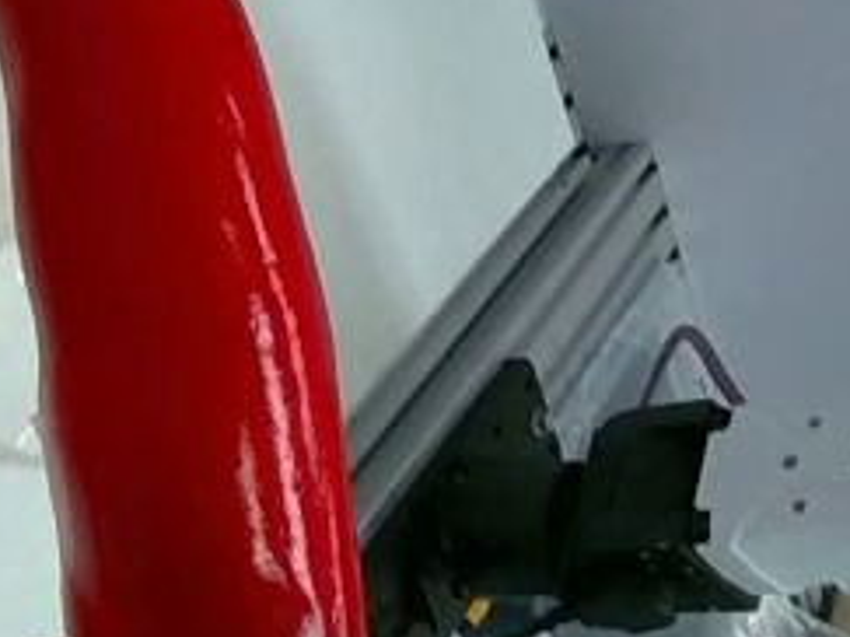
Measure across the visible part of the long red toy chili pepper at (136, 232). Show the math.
Real size ~ 2.5 cm
Endpoints: (25, 260), (293, 193)
Size in the image = sqrt((293 - 25)**2 + (260 - 193)**2) = 276 px
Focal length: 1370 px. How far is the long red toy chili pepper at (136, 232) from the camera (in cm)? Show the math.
Distance = focal length * real size / size in the image = 1370 * 2.5 / 276 = 12.4 cm
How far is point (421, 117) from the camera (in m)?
0.638
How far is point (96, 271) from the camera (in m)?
0.121
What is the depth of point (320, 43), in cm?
57.7
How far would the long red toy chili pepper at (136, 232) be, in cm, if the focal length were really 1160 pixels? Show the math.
Distance = focal length * real size / size in the image = 1160 * 2.5 / 276 = 10.5 cm
